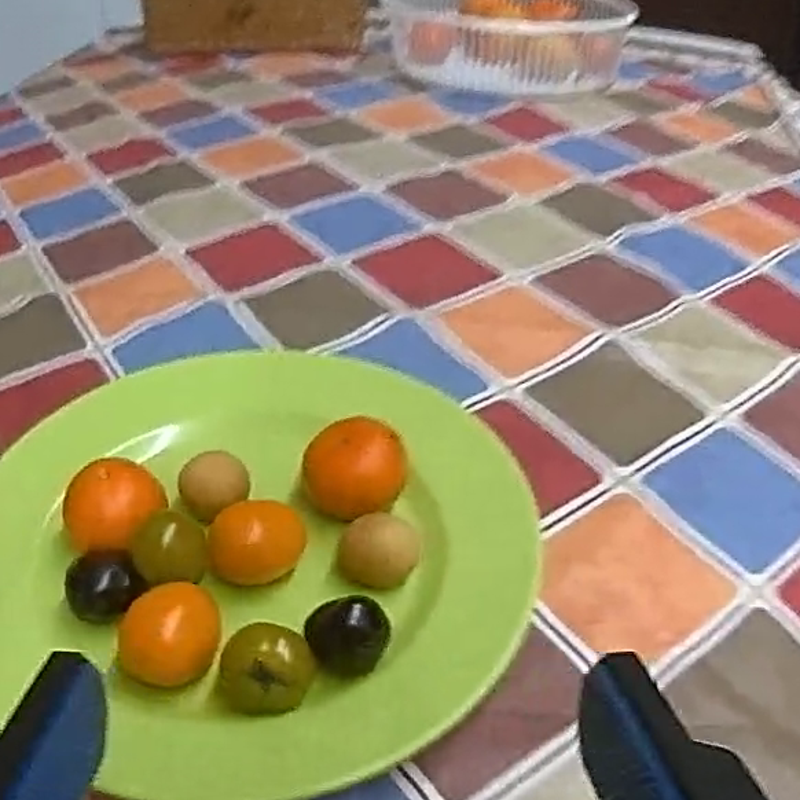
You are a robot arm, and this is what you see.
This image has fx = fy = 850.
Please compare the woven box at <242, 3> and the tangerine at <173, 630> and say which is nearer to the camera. the tangerine
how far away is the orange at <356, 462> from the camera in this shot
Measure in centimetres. 30.7cm
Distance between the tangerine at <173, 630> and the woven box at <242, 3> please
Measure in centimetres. 81.0cm
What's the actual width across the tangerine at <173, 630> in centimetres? 3.3cm
